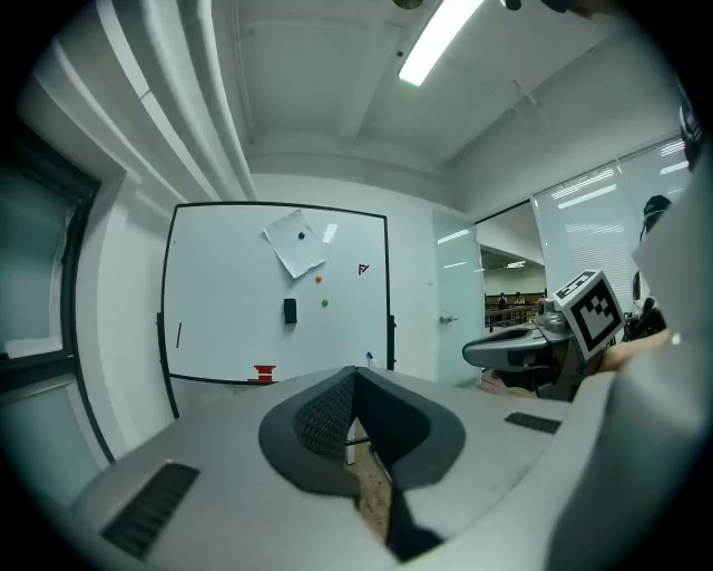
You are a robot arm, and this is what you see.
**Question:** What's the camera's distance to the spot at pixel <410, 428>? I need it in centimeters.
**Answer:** about 6.0cm

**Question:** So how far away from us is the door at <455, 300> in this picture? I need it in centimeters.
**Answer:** about 194.9cm

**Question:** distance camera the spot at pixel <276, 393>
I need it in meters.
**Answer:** about 0.069m

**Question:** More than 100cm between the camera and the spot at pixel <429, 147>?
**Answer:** yes

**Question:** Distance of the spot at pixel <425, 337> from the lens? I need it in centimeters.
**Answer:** about 176.9cm

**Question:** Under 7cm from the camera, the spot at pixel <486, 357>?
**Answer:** no

